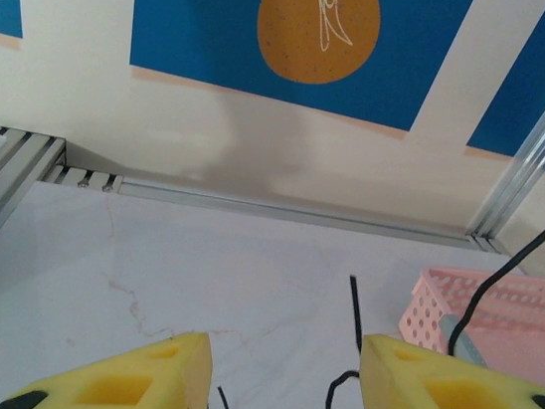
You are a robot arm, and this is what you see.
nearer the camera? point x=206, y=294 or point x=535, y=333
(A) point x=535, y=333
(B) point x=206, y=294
(B)
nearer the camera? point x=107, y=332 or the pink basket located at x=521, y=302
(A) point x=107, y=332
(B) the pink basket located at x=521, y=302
(A)
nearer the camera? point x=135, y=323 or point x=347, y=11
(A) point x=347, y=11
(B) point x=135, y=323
(B)
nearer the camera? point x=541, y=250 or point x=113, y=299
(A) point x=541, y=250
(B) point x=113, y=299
(B)
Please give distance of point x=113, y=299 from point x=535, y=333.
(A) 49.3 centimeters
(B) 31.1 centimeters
(A)
